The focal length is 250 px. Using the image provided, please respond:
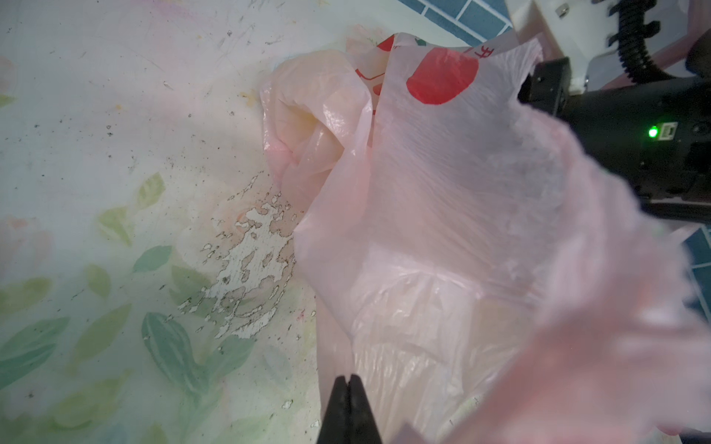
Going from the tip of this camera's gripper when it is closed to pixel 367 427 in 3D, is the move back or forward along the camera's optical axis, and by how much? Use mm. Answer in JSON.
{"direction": "back", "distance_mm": 28}

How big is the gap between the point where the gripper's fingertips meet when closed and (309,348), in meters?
0.12

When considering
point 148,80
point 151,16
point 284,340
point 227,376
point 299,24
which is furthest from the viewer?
point 299,24

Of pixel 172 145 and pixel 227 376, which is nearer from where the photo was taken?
pixel 227 376

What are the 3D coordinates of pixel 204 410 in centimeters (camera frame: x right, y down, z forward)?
(-9.8, 11.1, 17.1)

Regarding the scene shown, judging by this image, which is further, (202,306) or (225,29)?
(225,29)

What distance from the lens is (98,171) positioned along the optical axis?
194mm

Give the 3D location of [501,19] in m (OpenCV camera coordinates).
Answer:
(0.308, -0.407, 0.496)

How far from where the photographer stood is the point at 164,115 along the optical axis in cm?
22.8

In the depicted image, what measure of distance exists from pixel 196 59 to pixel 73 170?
154 mm

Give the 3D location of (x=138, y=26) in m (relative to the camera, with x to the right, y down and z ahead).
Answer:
(-0.208, -0.198, 0.248)

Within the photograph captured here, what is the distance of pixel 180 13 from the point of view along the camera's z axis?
27.2 centimetres

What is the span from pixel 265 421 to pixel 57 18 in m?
0.37

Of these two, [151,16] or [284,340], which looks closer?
[284,340]

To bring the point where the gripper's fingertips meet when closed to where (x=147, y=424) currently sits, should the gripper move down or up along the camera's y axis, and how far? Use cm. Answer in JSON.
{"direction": "down", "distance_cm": 6.1}

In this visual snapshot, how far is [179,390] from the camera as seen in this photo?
0.556 ft

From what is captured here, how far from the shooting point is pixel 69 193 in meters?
0.18

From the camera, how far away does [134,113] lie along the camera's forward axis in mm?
219

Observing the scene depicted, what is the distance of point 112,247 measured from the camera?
182 mm

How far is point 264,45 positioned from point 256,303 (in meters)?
0.29

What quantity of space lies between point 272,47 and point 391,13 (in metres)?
0.26

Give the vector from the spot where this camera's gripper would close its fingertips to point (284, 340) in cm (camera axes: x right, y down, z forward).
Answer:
(-5.1, 2.8, 10.8)

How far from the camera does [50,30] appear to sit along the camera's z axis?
216mm

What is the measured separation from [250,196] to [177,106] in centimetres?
10.7

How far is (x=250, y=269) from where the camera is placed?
8.32 inches

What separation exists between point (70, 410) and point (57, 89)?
228 mm

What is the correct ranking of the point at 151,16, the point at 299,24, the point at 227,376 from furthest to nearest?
the point at 299,24, the point at 151,16, the point at 227,376
